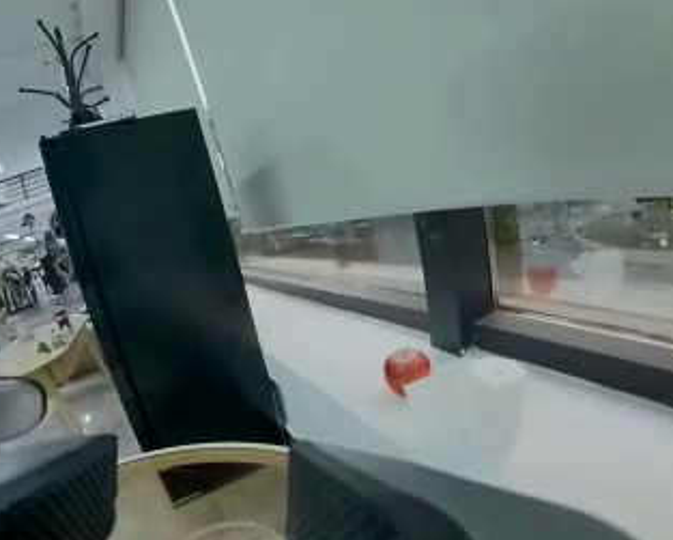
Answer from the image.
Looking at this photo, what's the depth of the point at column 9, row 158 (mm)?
2695 mm
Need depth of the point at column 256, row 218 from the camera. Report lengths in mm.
1148 mm
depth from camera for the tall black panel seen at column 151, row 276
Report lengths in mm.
675 mm
